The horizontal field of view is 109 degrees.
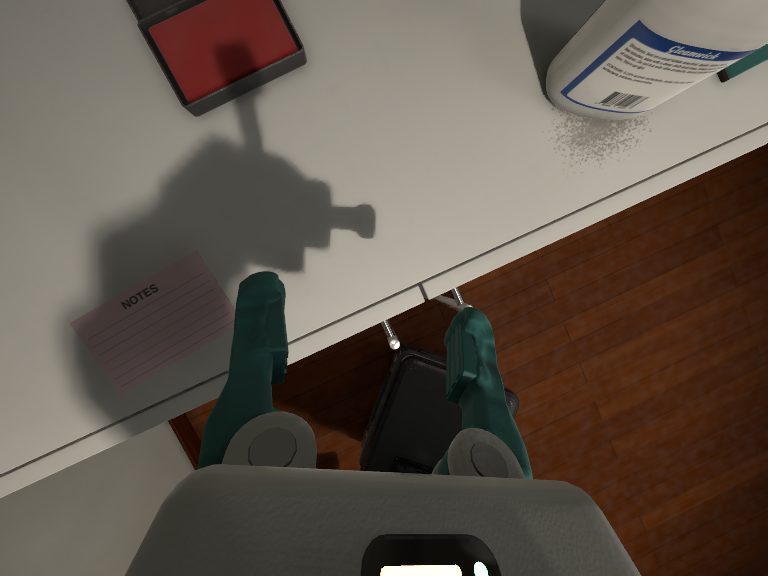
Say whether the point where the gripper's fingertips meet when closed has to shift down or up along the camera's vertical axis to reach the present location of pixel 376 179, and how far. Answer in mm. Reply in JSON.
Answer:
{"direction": "up", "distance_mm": 109}

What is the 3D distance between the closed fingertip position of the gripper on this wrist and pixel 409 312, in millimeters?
962

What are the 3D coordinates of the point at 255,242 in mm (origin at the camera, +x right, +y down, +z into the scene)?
(-116, -41, 247)

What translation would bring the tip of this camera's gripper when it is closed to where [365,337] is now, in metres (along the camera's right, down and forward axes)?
(-0.067, 0.184, 0.946)

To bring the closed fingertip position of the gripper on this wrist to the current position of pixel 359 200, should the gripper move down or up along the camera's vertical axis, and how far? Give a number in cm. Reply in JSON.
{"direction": "up", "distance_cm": 9.0}

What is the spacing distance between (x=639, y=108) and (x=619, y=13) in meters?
0.09

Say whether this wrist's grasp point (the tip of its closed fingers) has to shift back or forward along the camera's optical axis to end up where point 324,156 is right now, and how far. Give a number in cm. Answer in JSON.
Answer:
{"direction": "forward", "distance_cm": 12.3}

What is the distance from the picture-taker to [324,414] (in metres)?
1.08

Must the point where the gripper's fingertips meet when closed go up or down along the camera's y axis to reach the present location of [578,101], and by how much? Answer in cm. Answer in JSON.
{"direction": "up", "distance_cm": 17.2}

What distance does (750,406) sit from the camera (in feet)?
3.96

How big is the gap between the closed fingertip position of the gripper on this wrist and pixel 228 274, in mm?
184

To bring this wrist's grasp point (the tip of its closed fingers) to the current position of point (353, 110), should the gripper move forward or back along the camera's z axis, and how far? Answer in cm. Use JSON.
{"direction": "forward", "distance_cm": 12.2}

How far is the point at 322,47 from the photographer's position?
240 millimetres

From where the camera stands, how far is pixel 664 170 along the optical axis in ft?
0.92

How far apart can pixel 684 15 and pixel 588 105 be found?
8.1cm

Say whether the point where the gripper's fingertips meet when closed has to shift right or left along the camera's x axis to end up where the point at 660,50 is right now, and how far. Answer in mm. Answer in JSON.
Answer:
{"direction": "right", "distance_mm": 188}

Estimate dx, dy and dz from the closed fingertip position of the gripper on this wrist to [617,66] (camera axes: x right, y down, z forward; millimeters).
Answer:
(175, -171, 76)

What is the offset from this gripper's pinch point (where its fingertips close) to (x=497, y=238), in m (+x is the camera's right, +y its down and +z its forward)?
(0.114, -0.057, 0.139)

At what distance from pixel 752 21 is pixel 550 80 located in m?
0.11

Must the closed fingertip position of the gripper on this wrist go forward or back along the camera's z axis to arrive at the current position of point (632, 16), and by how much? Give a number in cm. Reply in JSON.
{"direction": "forward", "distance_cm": 5.0}
